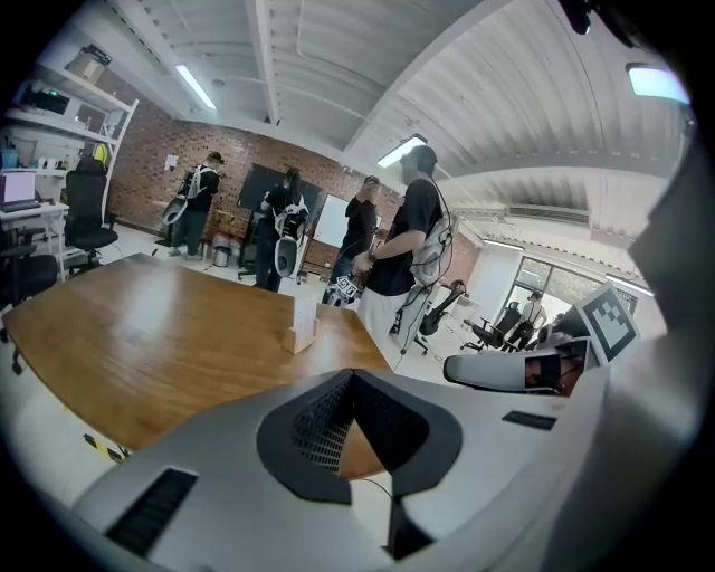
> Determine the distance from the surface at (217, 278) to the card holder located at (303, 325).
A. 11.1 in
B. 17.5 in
B
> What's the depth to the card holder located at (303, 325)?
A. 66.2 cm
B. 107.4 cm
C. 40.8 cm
C
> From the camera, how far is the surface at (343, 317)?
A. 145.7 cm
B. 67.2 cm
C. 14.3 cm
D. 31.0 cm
B
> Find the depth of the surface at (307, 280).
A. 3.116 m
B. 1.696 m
A
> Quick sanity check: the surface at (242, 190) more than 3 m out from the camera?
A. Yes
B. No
B
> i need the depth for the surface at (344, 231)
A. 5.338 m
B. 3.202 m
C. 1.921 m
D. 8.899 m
B
